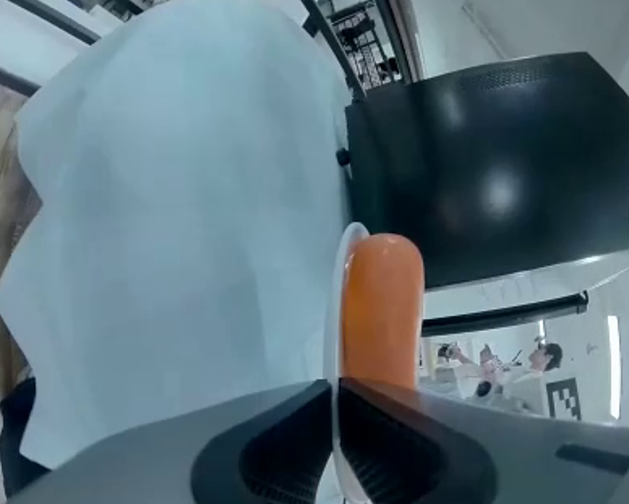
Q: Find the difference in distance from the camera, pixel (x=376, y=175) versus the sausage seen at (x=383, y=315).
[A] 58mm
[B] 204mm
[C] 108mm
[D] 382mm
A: B
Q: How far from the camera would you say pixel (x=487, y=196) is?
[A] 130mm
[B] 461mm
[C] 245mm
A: C
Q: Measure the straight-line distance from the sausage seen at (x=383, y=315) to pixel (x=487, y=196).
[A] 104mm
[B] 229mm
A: B
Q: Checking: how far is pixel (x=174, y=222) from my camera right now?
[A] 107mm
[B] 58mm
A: A
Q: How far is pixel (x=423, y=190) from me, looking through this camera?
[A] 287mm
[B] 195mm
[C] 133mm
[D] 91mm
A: A
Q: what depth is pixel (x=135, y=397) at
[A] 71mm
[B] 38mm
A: A
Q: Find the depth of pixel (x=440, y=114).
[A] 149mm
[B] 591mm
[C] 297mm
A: C
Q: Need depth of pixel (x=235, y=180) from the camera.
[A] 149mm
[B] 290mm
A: A
